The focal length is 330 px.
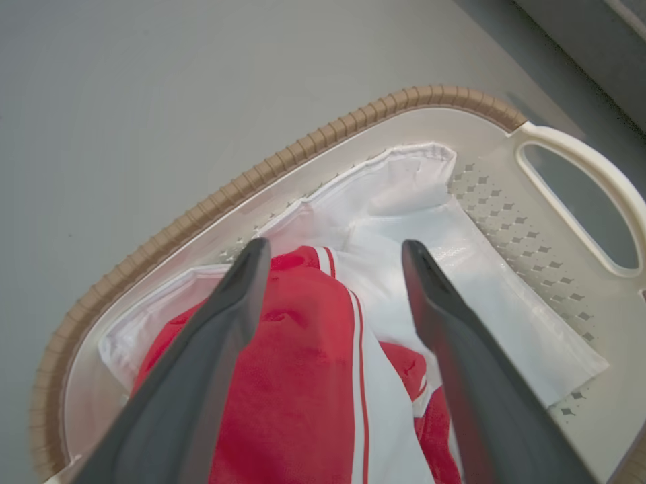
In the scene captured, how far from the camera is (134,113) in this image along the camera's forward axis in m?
0.32

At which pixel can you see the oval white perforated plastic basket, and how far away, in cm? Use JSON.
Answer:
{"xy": [521, 228], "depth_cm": 22.7}

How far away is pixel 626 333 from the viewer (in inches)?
7.36

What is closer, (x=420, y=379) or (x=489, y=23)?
(x=420, y=379)

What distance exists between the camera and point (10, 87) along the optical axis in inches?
12.22

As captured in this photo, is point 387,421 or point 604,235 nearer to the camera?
point 387,421

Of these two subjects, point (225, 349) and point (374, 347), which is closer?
point (225, 349)

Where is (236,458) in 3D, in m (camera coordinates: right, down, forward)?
(-0.035, 0.088, 0.134)

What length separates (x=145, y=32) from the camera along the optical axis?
1.100 feet

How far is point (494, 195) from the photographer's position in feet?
0.76

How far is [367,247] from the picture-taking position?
0.26 m

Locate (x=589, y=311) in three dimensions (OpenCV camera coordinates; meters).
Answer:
(0.173, 0.045, 0.208)

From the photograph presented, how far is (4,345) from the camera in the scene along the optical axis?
10.68 inches

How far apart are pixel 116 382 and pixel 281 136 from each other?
0.822 feet

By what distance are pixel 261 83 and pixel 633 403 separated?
0.39m

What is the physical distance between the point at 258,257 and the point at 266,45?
1.101ft

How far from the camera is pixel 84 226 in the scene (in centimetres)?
29.5

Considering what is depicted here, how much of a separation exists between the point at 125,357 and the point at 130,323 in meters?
0.02
